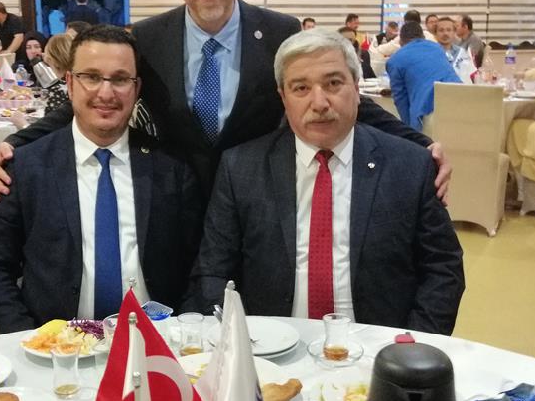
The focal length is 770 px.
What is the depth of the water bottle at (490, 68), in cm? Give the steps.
Edge pixels: (490, 52), (485, 83)
Real span ≈ 26.6 cm
Span in the image = √((490 − 485)² + (83 − 52)²) = 31 px
Depth = focal length × real span / span in the image = 770 × 26.6 / 31 = 660.7 cm
